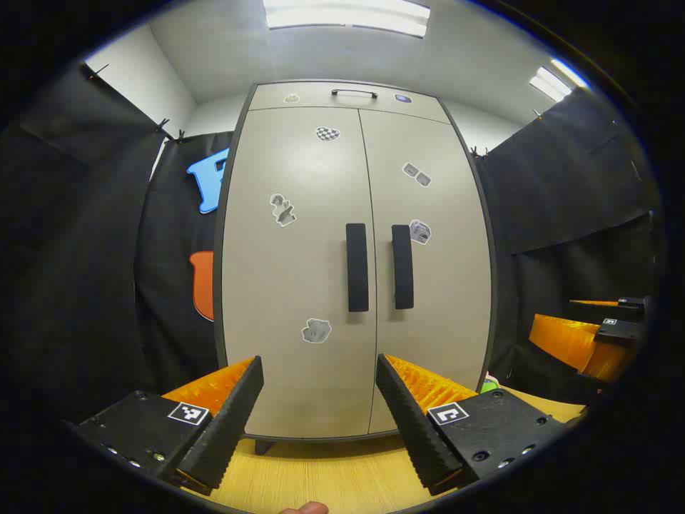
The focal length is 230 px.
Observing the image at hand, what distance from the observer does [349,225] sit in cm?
34.0

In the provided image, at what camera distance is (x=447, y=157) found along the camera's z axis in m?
0.424

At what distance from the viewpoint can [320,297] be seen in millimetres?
351

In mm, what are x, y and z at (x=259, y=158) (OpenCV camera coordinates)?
(-152, -209, 370)

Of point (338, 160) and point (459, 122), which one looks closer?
point (338, 160)

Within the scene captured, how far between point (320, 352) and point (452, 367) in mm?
266

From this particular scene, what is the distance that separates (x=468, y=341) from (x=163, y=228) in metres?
1.074

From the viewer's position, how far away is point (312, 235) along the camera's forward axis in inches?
14.33

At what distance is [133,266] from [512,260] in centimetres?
182.8

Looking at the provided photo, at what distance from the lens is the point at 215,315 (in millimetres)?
319

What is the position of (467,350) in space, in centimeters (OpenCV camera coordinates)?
(25.5, 21.0, 37.2)

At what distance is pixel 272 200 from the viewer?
0.362 m

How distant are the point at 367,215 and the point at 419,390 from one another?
12.82 inches

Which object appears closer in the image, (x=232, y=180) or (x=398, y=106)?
(x=232, y=180)

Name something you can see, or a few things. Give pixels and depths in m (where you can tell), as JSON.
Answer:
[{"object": "cabinet", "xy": [357, 143], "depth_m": 0.404}, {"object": "wooden floor", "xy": [328, 475]}]

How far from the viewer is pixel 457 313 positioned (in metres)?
0.379

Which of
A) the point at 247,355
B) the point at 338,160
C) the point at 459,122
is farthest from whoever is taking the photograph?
the point at 459,122

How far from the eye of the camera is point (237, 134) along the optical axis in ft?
1.211
